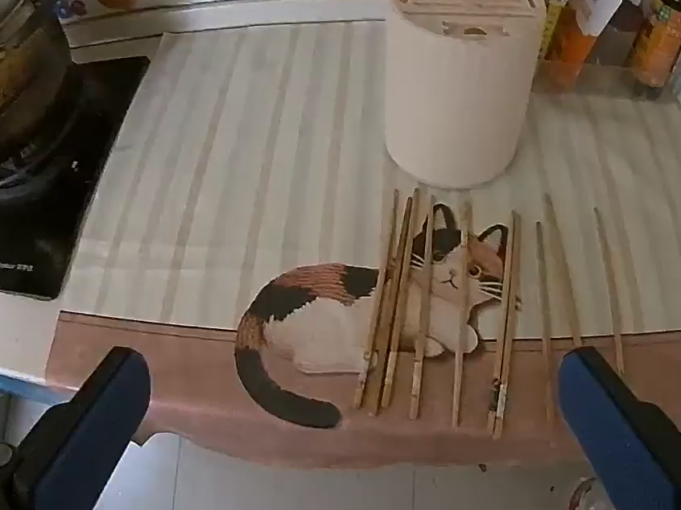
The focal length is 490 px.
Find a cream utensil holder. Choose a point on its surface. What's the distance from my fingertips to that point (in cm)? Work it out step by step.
Where the fingertips would meet: pixel (352, 334), depth ≈ 13.1 cm
Cream utensil holder: pixel (462, 24), depth ≈ 38.5 cm
Ahead = object depth − fingertip depth = 38.5 − 13.1 = 25.4 cm
Right of the fingertips ≈ 9.1 cm
Down from the fingertips ≈ -18.6 cm
Straight-line distance = √(ahead² + right² + down²) = √(25.4² + 9.1² + (-18.6)²) = 32.8 cm
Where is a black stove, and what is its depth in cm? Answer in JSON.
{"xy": [6, 228], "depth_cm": 53.5}
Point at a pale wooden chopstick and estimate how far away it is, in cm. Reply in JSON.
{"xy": [467, 209], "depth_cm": 51.7}
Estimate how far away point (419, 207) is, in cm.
52.3
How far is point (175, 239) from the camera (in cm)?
51.8
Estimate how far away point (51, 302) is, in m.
0.48
